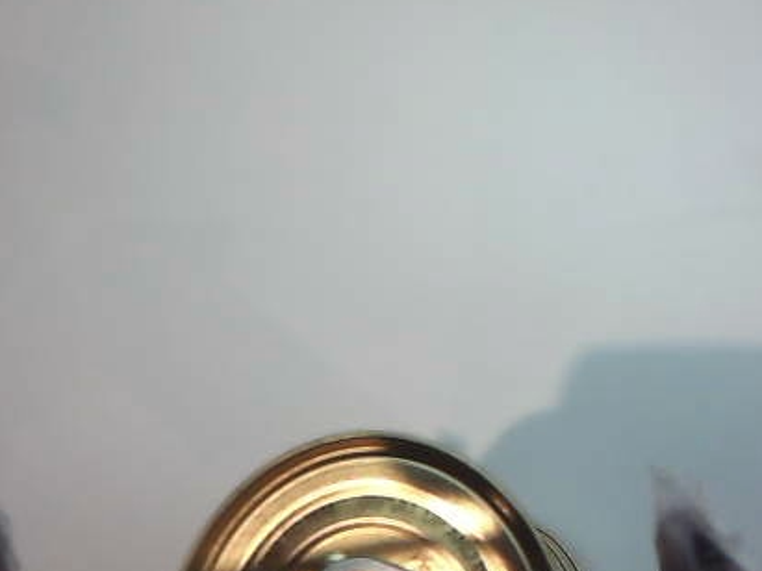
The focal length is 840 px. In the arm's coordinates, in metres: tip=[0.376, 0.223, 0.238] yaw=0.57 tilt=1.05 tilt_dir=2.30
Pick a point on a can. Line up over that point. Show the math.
Can: at (368, 536)
Where the gripper would land: (398, 546)
Error right in the image ≈ -0.004 m
Error up in the image ≈ 0.000 m
Image right, in the arm's axes = (cos(yaw), sin(yaw)) = (cos(0.57), sin(0.57)) = (0.842, 0.540)
Image up, in the arm's axes = (-sin(yaw), cos(yaw)) = (-0.540, 0.842)
Move = error right × image right + error up × image up = -0.004 × (0.842, 0.540) + 0.000 × (-0.540, 0.842) = (-0.003, -0.002) m
Goal = tip + move = (0.376, 0.223) + (-0.003, -0.002) = (0.373, 0.221) m
Length of the move = √((-0.003)² + (-0.002)²) = 0.004 m
Lined up to begin with (within 0.02 m)? 0.004 < 0.02, so yes
